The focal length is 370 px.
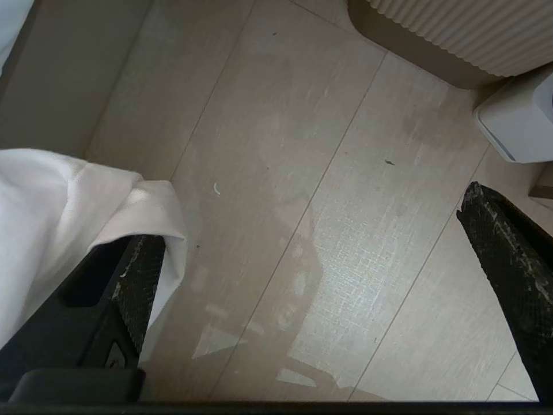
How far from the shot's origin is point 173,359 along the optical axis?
0.664 meters

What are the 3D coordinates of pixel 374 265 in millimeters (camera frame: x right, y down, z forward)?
(174, 103, 653)

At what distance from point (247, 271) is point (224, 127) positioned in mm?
248

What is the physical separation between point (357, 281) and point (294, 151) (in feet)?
0.833

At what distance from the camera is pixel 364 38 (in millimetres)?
621

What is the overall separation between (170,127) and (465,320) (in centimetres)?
62.8

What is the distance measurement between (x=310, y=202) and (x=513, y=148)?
35.2cm

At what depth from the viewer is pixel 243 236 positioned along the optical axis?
0.645m

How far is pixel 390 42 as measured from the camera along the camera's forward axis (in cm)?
59.8

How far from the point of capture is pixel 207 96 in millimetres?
621

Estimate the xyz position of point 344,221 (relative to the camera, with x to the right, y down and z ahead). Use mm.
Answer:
(119, 25, 645)

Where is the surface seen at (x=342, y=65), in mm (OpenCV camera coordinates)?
(111, -238, 624)

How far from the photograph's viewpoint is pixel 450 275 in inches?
25.89

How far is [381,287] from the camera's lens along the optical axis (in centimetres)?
65.6

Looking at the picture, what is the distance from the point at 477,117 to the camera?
0.627 meters

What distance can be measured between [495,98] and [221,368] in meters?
0.656

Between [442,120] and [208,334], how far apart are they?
1.818 ft

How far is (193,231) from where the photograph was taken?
2.115ft
